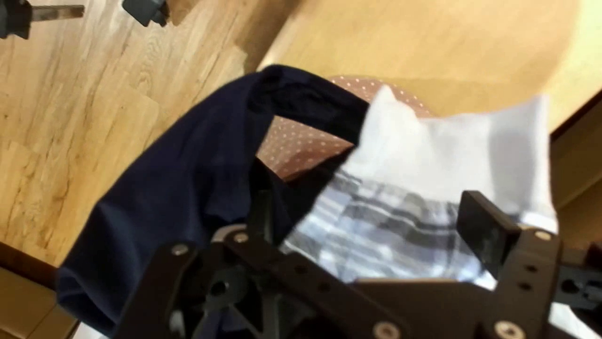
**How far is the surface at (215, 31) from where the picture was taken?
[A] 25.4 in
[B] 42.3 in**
B

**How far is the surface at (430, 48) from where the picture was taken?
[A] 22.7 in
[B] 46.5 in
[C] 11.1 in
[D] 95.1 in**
A

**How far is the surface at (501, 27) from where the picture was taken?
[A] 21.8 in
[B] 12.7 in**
A

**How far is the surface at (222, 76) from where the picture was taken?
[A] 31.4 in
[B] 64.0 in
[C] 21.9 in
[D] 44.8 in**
D

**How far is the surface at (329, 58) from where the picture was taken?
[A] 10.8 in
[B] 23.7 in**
B

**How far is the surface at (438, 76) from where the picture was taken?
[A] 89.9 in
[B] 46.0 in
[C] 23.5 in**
C

